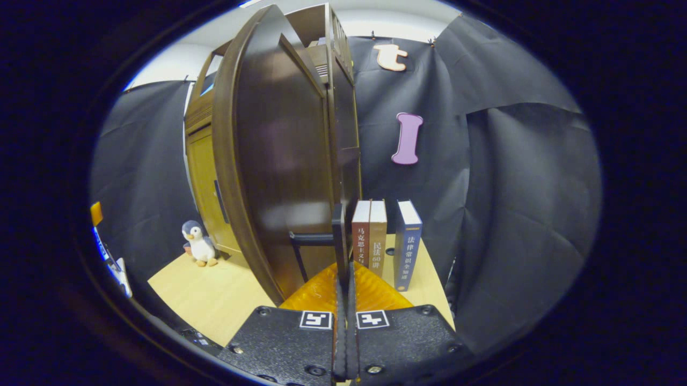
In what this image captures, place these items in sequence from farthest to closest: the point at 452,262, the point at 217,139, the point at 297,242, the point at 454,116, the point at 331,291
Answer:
the point at 452,262
the point at 454,116
the point at 297,242
the point at 331,291
the point at 217,139

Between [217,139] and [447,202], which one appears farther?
[447,202]

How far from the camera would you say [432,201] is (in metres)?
0.88

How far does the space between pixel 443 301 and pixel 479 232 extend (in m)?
0.48

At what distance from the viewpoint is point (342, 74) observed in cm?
36.1

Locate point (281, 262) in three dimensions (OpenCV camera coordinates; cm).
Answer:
(-5.0, 5.9, 12.0)

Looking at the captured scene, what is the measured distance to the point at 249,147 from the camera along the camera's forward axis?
0.09m

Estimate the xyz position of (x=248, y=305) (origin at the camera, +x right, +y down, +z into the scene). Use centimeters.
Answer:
(-30.0, 38.4, 36.4)

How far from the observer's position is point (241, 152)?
82 mm

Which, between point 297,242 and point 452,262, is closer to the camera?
point 297,242

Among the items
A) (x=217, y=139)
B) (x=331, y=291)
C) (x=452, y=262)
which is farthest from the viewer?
(x=452, y=262)

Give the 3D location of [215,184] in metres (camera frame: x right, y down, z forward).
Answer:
(-0.356, -0.040, 0.371)

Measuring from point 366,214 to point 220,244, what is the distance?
588mm

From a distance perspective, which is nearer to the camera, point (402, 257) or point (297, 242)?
point (297, 242)

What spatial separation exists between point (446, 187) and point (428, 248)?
0.45 metres

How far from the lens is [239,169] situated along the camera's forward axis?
3.23 inches

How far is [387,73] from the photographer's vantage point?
66.3 centimetres

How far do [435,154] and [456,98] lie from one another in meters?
0.41

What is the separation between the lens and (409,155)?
2.658 feet

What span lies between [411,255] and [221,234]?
625 mm

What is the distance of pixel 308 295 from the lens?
0.09 m

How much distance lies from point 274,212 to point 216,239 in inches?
25.34

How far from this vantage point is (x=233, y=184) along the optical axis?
3.17 inches
